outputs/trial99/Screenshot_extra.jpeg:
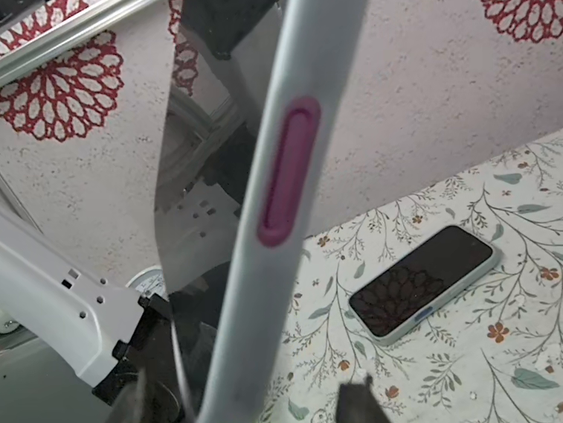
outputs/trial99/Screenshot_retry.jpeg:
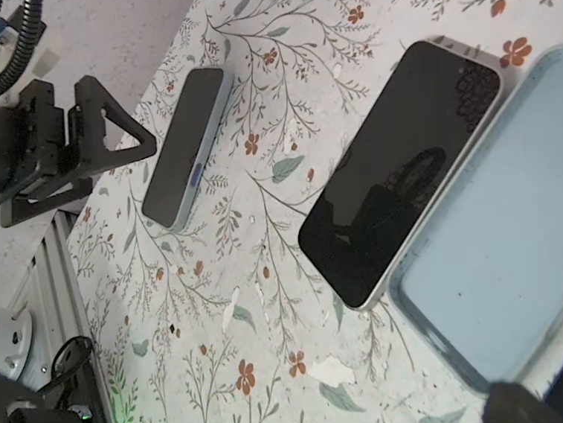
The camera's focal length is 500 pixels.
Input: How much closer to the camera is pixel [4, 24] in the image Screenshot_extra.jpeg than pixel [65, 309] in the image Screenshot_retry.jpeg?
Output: 0.326 m.
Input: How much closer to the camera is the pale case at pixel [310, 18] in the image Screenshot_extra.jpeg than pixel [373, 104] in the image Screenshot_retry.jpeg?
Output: 0.264 m.
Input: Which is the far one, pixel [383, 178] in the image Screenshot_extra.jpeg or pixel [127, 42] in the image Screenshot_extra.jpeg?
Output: Pixel [383, 178] in the image Screenshot_extra.jpeg.
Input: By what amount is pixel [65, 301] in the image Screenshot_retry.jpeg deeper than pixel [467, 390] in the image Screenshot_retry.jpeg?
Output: Roughly 0.336 m.
